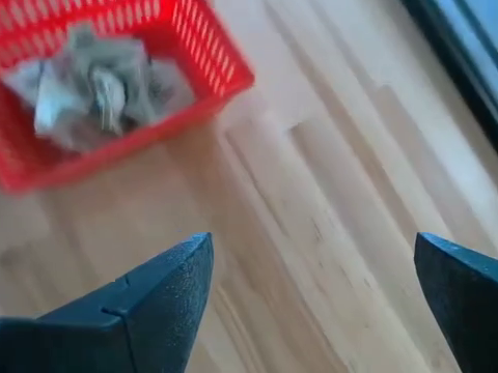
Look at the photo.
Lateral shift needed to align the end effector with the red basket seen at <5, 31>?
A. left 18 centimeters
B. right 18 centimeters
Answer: A
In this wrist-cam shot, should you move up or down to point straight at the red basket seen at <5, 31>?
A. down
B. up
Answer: B
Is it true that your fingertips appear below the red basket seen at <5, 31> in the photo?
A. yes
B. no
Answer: A
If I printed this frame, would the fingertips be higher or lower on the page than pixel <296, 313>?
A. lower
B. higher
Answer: B
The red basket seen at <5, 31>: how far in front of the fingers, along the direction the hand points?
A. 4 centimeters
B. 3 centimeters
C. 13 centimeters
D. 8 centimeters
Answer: C
